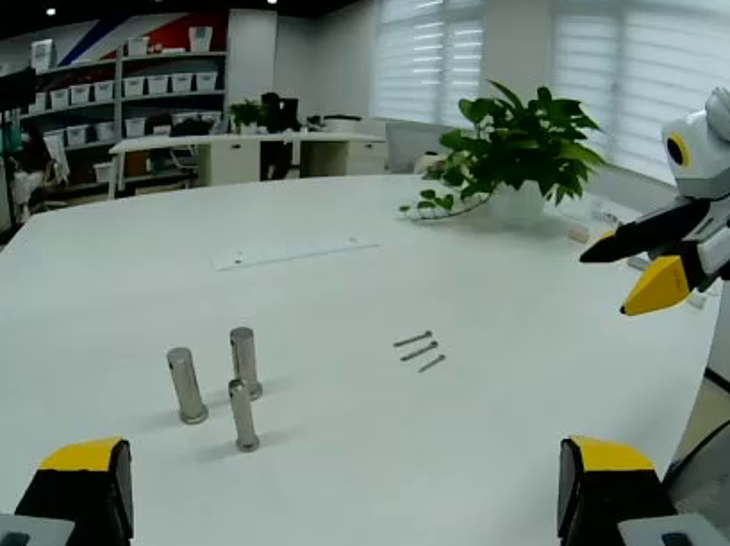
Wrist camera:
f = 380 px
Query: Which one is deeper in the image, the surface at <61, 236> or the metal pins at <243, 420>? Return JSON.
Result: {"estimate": "surface at <61, 236>"}
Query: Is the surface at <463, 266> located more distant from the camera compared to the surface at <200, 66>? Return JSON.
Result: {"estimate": false}
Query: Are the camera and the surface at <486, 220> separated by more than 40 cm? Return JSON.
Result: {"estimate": true}
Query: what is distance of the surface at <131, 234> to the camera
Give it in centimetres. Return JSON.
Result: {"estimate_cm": 57.1}
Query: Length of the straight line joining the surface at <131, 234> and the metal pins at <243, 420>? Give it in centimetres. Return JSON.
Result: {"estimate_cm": 50.5}
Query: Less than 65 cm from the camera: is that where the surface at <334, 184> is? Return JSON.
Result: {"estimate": false}
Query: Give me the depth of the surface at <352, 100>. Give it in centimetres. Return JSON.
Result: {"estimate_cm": 419.2}
